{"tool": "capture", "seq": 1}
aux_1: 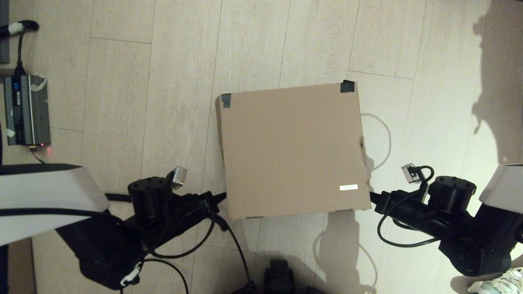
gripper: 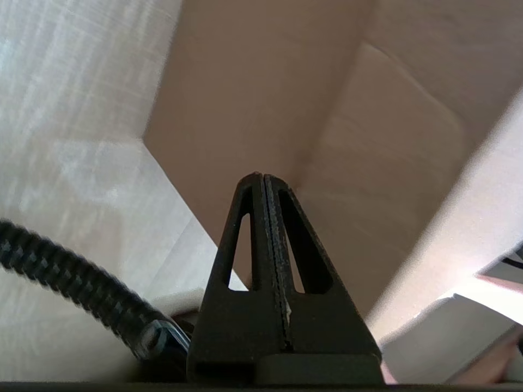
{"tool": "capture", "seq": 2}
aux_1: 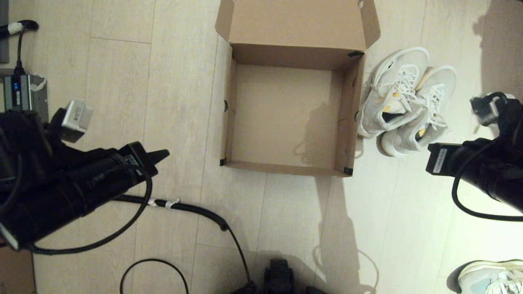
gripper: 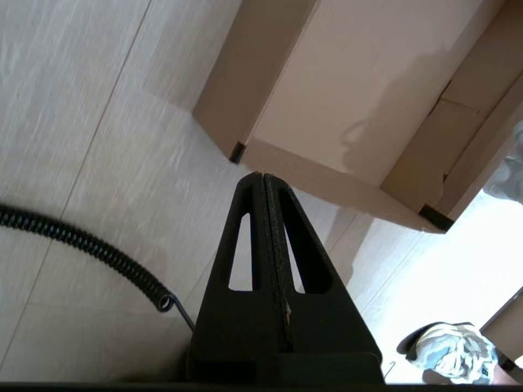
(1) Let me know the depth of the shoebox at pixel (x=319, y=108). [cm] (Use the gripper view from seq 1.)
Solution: ~13 centimetres.
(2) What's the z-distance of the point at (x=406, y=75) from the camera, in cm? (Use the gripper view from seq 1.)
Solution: ~11 centimetres.
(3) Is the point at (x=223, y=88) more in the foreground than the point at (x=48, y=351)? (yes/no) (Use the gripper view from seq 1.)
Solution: Yes.
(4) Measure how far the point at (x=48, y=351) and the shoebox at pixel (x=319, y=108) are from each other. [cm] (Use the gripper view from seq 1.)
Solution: ~32 centimetres.
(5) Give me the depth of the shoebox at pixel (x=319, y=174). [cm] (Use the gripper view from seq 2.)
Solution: ~43 centimetres.
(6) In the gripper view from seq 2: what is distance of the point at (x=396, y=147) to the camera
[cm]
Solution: ~53 centimetres.
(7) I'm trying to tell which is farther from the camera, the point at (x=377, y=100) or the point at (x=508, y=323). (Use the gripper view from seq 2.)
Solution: The point at (x=508, y=323).
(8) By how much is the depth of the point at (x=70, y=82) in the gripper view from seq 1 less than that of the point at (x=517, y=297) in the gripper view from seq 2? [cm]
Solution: 85 centimetres.
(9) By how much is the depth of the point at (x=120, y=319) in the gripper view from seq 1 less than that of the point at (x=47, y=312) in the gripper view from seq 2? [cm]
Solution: 25 centimetres.
